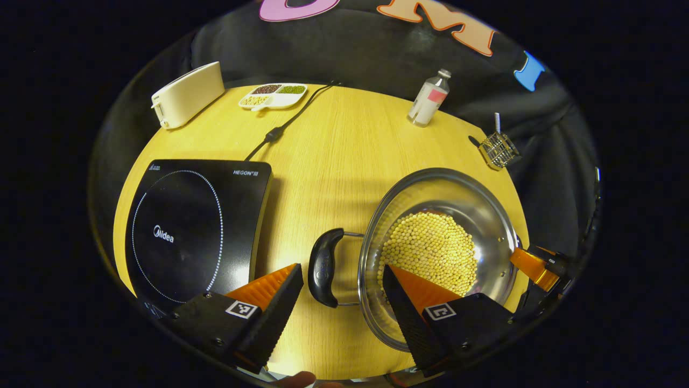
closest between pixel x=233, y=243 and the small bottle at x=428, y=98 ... pixel x=233, y=243
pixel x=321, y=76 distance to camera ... 0.43 m
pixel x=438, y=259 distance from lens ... 0.20 m
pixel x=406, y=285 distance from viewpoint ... 0.11 m
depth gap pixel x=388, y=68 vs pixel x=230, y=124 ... 0.08 m
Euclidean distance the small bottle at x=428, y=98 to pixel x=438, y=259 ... 0.38 m
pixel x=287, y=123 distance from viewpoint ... 0.31 m
